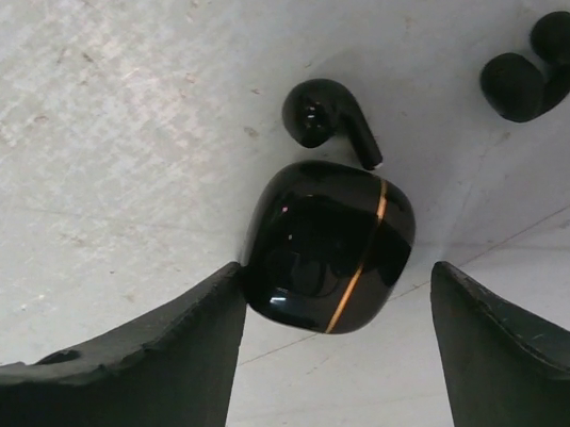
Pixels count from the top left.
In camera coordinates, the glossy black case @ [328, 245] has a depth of 0.119 m.
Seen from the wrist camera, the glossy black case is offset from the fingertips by 0.002 m left.
